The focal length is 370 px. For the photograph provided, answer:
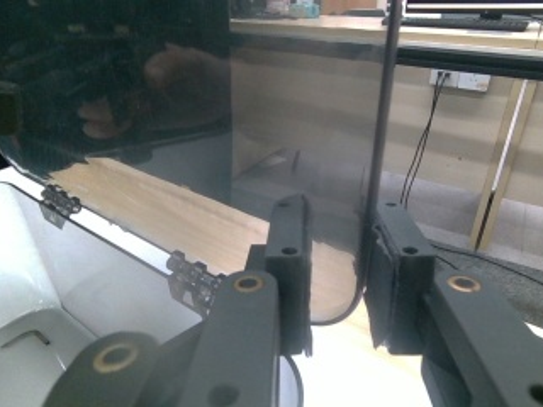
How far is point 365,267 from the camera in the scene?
3.77 inches

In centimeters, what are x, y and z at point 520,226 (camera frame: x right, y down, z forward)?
(101.9, 9.4, 142.0)

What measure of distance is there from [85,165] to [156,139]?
0.057 m

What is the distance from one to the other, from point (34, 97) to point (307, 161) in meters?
0.172

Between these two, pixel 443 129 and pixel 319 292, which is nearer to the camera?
pixel 319 292

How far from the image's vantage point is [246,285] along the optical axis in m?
0.072

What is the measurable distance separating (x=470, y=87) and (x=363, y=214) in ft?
3.876

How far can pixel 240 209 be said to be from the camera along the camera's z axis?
0.431ft

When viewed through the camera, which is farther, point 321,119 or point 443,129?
point 443,129

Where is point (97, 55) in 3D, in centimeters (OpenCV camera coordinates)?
(-7.6, -6.5, 16.7)

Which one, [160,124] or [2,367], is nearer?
[160,124]

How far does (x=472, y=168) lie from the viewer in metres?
1.182

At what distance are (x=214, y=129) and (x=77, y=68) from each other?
9.5cm

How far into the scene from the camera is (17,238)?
24.0cm

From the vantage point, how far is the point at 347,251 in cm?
9.8

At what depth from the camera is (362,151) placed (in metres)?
0.089

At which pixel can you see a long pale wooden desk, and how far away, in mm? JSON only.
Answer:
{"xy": [450, 33], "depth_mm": 1105}

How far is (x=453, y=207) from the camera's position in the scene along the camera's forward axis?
1.565 meters
